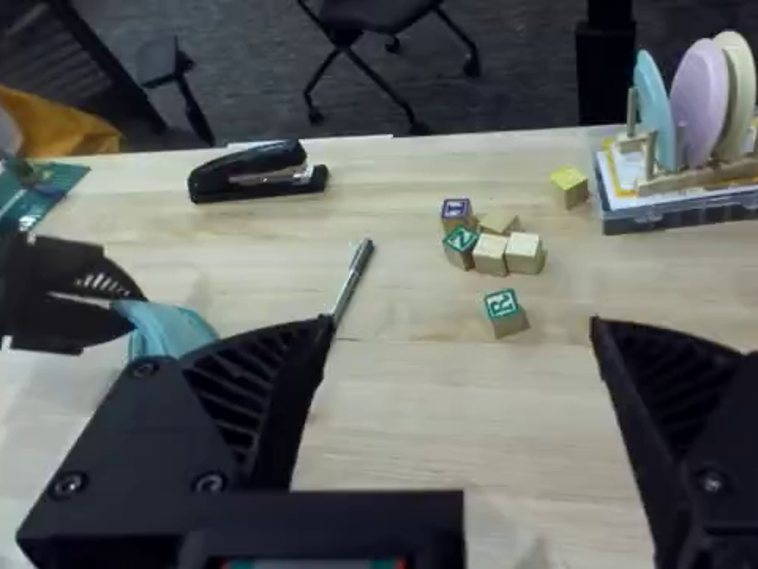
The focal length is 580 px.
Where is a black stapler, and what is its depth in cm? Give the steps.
Position in the image: (262, 173)
Edges: (254, 147), (260, 197)
Apparent size = sqrt((260 - 254)^2 + (197 - 147)^2) = 50 px
Real size ≈ 6.6 cm
Distance = focal length * real size / apparent size = 580 * 6.6 / 50 = 76.6 cm
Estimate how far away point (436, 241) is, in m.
0.635
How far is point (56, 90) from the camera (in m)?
1.487
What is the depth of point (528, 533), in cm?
42.9
